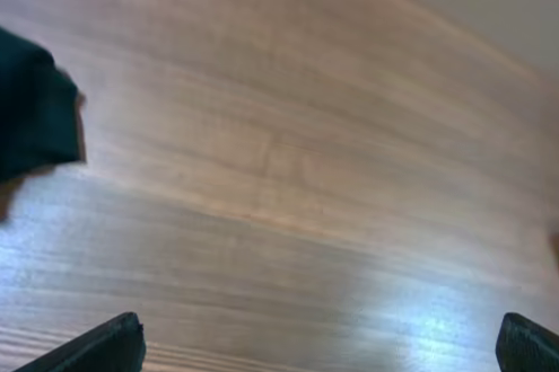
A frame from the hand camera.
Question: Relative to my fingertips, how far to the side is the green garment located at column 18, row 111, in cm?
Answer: It comes to 22.5 cm left.

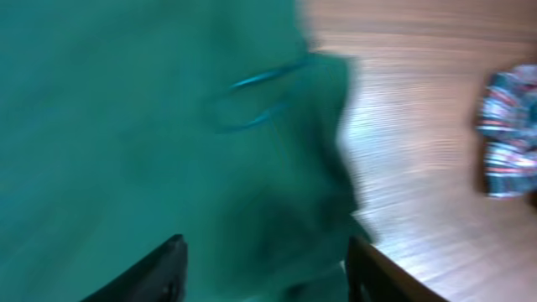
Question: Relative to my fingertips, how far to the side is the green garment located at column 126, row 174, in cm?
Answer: It comes to 9.7 cm left.

